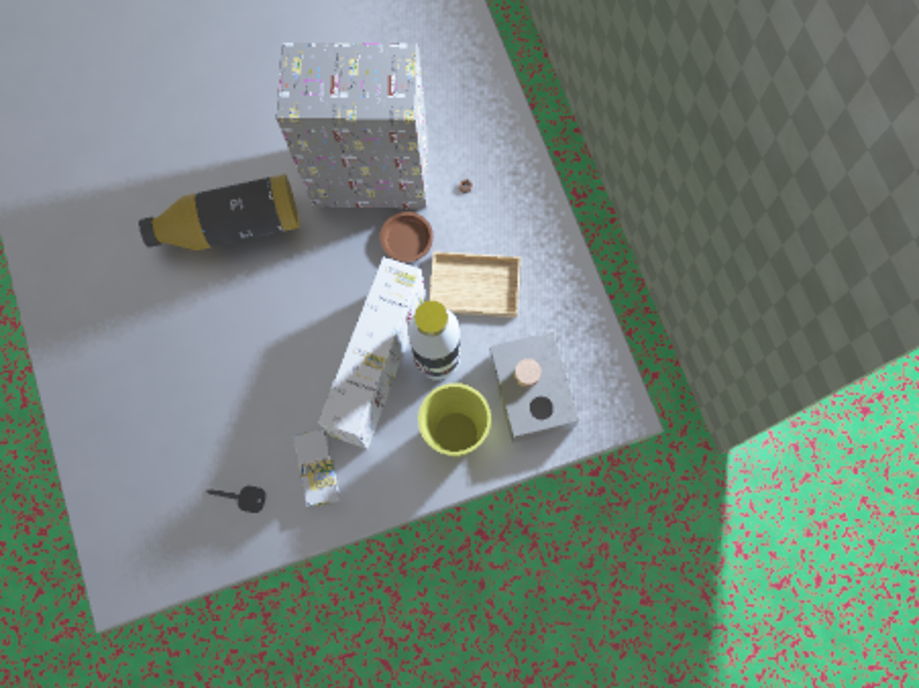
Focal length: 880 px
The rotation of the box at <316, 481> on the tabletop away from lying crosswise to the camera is 77 deg.
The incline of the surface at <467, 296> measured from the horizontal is 0 deg.
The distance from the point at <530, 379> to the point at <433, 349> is 11 centimetres.
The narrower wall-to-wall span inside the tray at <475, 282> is 6 centimetres.
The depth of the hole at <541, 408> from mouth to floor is 2 centimetres.
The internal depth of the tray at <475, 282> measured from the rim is 1 centimetre.
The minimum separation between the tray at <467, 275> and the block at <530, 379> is 3 centimetres.
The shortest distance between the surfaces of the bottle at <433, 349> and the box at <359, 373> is 1 centimetre.
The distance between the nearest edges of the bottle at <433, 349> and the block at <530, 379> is 3 centimetres.
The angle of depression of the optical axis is 74 deg.
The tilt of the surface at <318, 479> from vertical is 90 deg.
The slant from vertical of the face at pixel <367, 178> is 0 deg.
